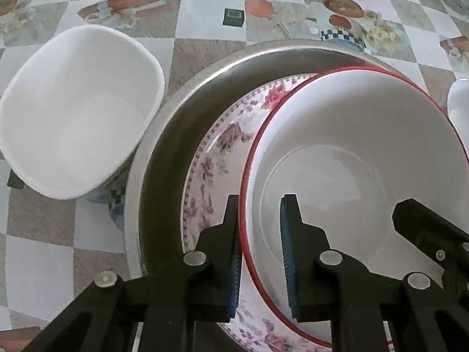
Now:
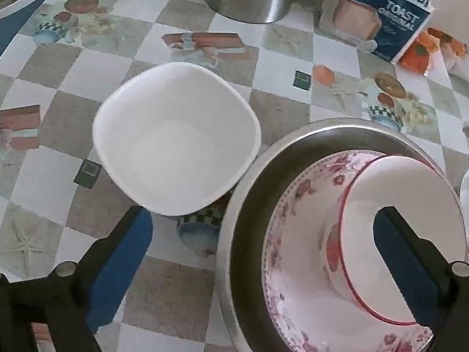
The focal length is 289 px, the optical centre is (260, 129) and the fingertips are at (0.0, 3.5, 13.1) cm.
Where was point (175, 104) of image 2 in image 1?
[79, 73]
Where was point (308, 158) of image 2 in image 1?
[228, 97]
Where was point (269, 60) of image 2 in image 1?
[194, 5]
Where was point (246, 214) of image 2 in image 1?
[156, 181]
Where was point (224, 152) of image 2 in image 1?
[143, 112]
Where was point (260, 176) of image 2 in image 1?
[165, 129]
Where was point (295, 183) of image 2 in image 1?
[214, 131]
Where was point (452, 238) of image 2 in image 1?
[448, 161]
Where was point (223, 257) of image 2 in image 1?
[130, 232]
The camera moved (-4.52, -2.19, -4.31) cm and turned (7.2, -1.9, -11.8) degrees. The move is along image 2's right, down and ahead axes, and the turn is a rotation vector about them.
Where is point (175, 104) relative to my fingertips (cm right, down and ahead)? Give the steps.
In image 1: (79, 73)
Lens distortion: too large to triangulate
Estimated depth: about 24.1 cm
Right of the camera: about -7.4 cm
Down from the camera: about -2.2 cm
From the fingertips = (right, down, depth) - fingertips = (-7.4, -2.2, 24.1) - (0.0, 3.5, 13.1) = (-7.4, -5.7, 11.0) cm
Is that point where the fingertips would close? no
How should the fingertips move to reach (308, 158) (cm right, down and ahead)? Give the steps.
In image 1: (228, 97)
Lens distortion: small
Without the rotation = (228, 97) rotated by (-7.2, 1.9, 11.8) degrees = (241, 128)
Shift in x = 241 - 308 = -67 px
Pixels from centre = 241 - 260 = -19 px
Depth = (focal length * move right - pixels from centre * move ahead) / shift = (289 * (-4.52) - (-19) * (-4.31)) / (-67) = (-1306.28 - 81.89) / (-67) = -1388.17 / (-67) = 20.7 cm
Right of the camera = (x - centre x) * depth / focal length = (308 - 260) * 20.7 / 289 = 3.4 cm
Down from the camera = (y - centre y) * depth / focal length = (158 - 129) * 20.7 / 289 = 2.1 cm
From the fingertips = (right, down, depth) - fingertips = (3.4, 2.1, 20.7) - (0.0, 3.5, 13.1) = (3.4, -1.4, 7.6) cm
Is that point where the fingertips would close? no
